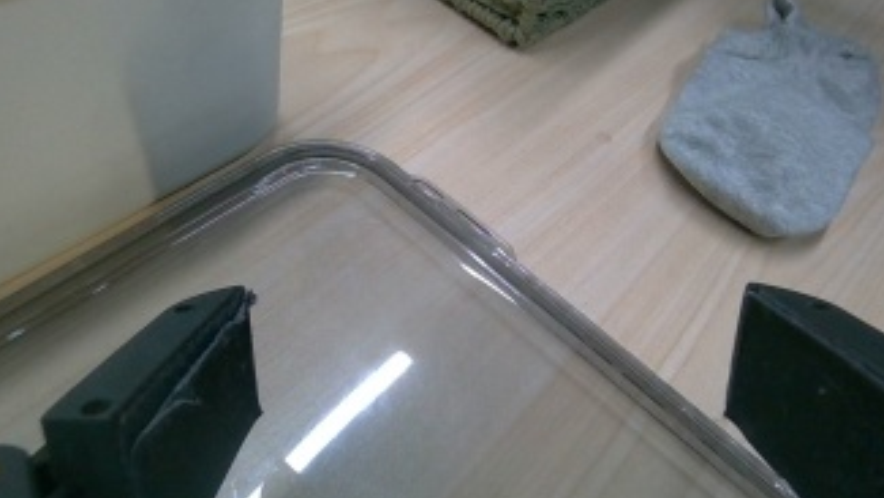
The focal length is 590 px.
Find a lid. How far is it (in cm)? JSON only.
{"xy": [458, 224], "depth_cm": 18.5}
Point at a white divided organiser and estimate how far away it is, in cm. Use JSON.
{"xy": [34, 126], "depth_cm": 12.1}
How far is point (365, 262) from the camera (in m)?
0.172
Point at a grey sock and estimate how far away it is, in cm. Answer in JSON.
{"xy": [776, 121], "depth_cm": 24.0}
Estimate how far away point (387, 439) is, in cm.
14.5
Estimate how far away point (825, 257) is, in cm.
20.8
